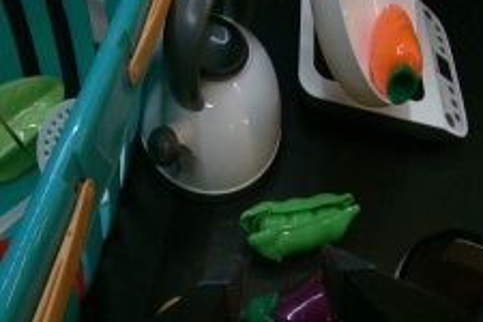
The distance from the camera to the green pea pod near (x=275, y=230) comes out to 25 cm.
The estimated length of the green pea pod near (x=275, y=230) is 9 cm.
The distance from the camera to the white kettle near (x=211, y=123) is 25 cm.
